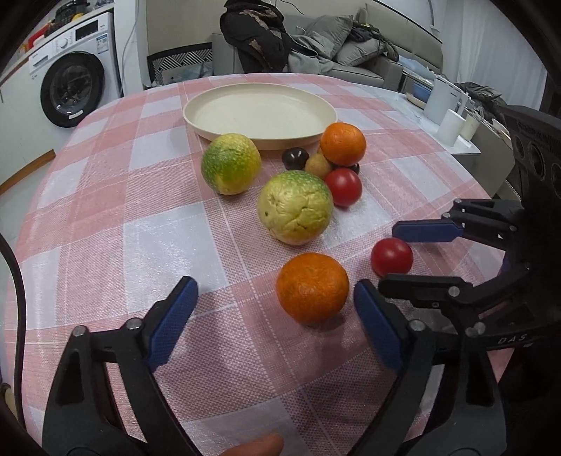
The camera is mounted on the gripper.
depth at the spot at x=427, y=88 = 29.0 inches
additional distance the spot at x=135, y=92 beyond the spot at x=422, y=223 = 30.3 inches
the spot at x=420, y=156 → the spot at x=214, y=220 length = 12.1 inches
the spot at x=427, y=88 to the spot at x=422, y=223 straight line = 43.8 inches
